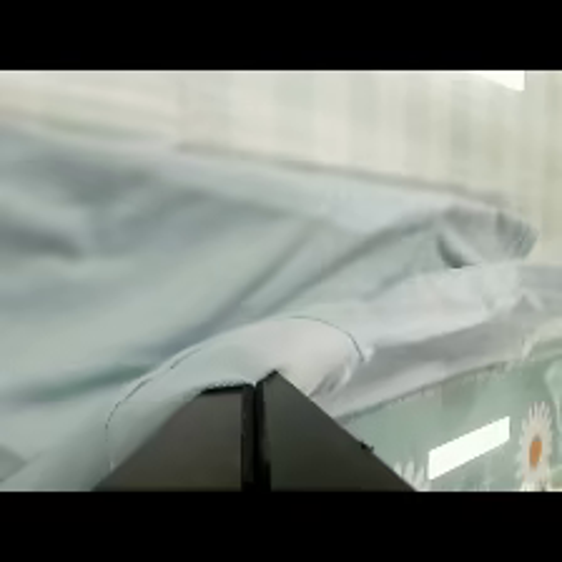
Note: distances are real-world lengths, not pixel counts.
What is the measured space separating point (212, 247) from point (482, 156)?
0.368m

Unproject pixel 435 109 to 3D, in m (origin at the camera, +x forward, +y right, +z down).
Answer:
(0.537, 0.155, -0.162)

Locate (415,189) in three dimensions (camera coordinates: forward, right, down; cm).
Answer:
(51.5, 13.1, -8.7)

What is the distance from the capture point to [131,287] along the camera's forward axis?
1.053ft

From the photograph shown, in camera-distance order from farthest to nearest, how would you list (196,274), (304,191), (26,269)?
1. (304,191)
2. (196,274)
3. (26,269)

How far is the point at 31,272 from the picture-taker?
281 mm

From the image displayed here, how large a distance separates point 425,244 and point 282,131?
7.84 inches

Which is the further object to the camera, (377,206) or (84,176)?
(377,206)

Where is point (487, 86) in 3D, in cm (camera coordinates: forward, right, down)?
(61.2, 23.0, -20.8)

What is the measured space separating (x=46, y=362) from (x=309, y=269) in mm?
198

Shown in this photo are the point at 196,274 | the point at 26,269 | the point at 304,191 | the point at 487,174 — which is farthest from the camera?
the point at 487,174

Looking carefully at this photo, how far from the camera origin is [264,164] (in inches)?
15.19

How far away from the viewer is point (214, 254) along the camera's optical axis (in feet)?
1.185

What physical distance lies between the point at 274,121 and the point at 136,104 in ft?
0.346

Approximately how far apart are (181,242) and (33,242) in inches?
3.46

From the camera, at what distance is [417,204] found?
51.7 centimetres

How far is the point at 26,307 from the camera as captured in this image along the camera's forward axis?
0.280 meters

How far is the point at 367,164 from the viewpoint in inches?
18.33

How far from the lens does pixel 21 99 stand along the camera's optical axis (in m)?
0.275

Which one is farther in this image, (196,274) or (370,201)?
(370,201)

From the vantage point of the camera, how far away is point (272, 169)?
1.283 ft

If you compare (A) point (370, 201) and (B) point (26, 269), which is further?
(A) point (370, 201)

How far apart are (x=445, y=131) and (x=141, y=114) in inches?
13.02
